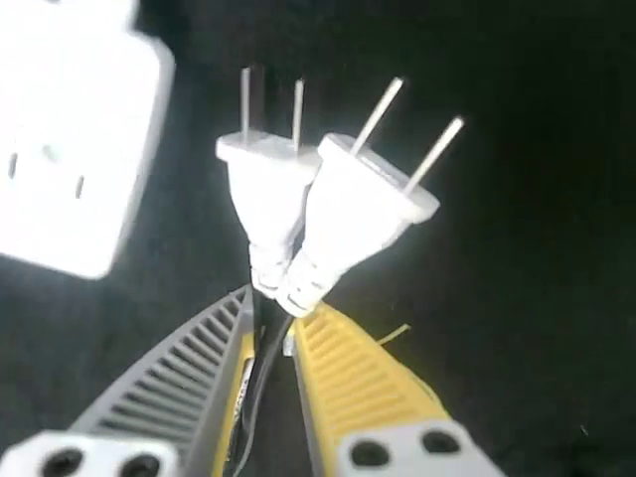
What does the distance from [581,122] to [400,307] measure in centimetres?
6.5

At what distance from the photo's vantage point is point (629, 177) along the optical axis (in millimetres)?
114

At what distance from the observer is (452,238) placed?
0.121 metres

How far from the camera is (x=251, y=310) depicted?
4.37 inches

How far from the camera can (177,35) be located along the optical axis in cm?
9.9

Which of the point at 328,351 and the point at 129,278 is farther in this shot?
the point at 129,278

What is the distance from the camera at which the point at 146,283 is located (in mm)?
126

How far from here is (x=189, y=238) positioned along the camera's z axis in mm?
119

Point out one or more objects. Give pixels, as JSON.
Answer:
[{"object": "upright plug", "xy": [266, 194]}, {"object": "tilted plug", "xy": [363, 210]}]

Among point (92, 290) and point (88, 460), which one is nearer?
point (88, 460)

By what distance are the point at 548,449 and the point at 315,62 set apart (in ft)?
0.498

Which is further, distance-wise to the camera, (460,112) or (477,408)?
(477,408)

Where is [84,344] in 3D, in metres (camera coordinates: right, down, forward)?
(-0.066, 0.033, 0.135)

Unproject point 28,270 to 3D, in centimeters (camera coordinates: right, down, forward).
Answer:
(-7.6, 1.1, 12.5)

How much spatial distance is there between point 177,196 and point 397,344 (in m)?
0.077

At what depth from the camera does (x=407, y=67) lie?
10.1 centimetres

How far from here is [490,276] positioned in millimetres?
127

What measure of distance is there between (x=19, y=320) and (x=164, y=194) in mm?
60
